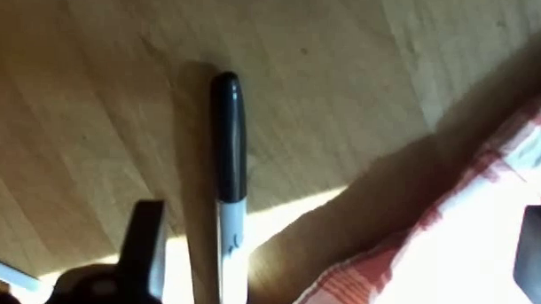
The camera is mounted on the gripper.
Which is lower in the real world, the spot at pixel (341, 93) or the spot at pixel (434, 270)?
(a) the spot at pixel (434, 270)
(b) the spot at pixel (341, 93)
b
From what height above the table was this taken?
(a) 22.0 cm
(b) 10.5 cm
a
